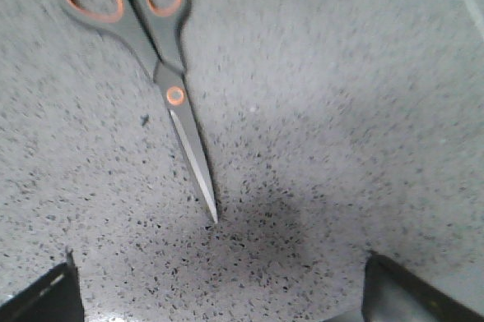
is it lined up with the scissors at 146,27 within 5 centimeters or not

Nope

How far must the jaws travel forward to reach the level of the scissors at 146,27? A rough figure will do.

About 7 inches along the axis.

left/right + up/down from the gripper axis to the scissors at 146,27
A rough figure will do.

Shift 2 inches to the left and 3 inches up.

